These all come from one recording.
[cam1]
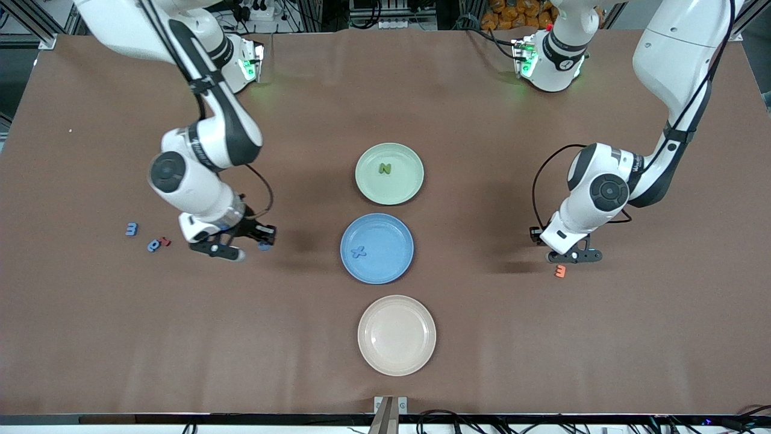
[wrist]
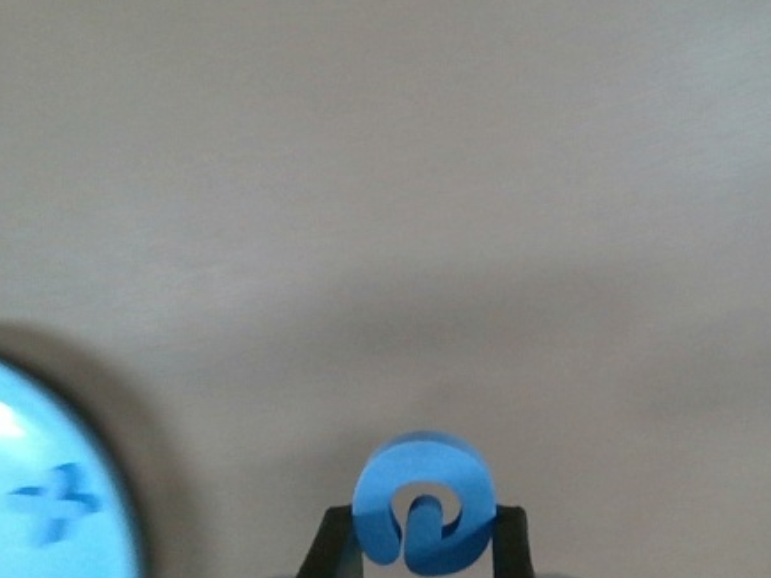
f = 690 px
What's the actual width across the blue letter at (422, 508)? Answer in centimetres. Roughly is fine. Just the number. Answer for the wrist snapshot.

3

